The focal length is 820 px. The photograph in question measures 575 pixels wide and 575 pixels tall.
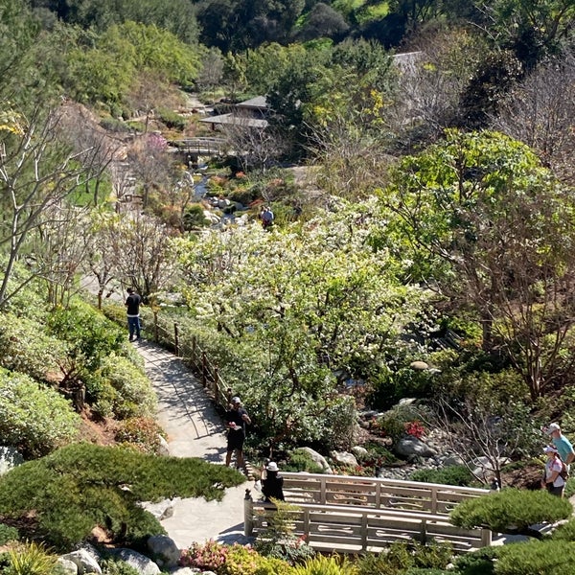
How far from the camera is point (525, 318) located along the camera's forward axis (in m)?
18.7

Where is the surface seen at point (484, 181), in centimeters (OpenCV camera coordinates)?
(528, -284, 2189)

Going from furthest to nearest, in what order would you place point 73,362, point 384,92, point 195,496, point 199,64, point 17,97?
point 199,64, point 384,92, point 17,97, point 73,362, point 195,496

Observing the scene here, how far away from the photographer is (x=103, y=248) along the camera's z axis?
26516mm

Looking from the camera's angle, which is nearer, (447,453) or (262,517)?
(262,517)

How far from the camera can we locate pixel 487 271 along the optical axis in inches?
771

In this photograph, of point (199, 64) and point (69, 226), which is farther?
point (199, 64)

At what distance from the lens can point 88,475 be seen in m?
11.3

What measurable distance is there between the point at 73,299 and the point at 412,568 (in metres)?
14.0

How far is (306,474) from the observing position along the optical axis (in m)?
13.0

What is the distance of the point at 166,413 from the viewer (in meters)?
18.3

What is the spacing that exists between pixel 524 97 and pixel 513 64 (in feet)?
20.6

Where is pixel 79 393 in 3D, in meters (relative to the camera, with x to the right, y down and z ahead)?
(-4.19, 2.13, 16.42)

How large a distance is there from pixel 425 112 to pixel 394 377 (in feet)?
70.2

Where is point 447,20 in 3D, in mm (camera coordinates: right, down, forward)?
(12608, -21090, 64562)

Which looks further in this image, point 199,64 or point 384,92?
point 199,64

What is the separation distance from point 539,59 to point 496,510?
34358 mm

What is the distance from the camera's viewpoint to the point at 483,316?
2056 cm

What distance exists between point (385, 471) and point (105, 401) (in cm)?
595

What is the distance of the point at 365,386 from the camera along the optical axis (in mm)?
20922

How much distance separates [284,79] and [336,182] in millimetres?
21466

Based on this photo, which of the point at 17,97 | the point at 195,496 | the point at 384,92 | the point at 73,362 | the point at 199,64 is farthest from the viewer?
the point at 199,64

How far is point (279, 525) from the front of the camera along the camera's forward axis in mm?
12195
